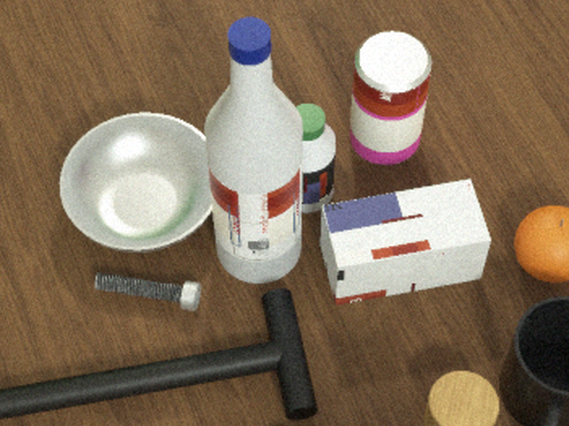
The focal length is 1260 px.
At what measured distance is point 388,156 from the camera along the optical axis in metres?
1.16

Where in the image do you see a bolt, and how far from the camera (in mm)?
(151,289), 1093 mm

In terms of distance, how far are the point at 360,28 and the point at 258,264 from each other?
11.98 inches

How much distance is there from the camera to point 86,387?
103.9cm

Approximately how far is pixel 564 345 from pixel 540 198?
5.87 inches

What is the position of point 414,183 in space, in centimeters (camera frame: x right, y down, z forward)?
(11.9, -2.7, 116.8)

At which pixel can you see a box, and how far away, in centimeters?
(404,242), 105.6 centimeters

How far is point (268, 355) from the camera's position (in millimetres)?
1053

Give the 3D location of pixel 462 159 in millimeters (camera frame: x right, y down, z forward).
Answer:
(165, -50, 1181)

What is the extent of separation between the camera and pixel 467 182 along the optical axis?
1085 mm

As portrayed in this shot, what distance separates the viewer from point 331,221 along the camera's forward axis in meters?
1.07

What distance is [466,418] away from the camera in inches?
39.37

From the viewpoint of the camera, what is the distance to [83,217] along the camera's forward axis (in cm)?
112.8

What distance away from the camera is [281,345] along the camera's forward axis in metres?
1.06
